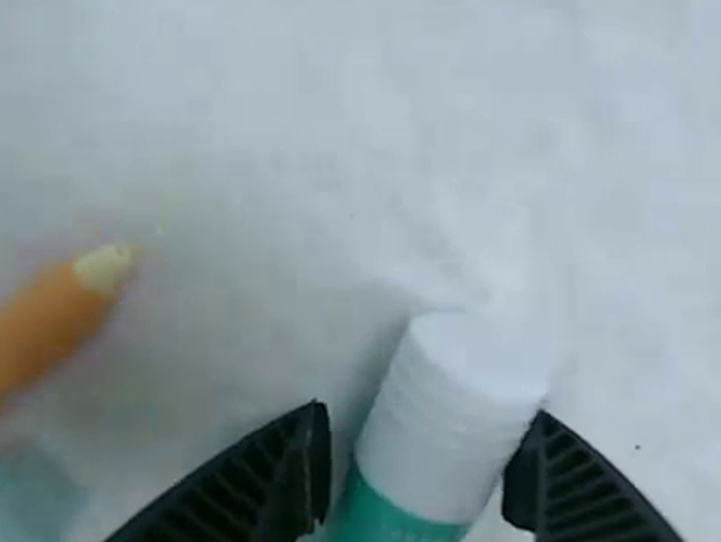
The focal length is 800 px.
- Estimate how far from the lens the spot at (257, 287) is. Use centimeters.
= 12.7
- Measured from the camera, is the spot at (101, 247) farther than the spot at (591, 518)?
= Yes.
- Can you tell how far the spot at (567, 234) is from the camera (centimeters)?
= 11.9
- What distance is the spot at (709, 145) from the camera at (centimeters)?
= 11.2
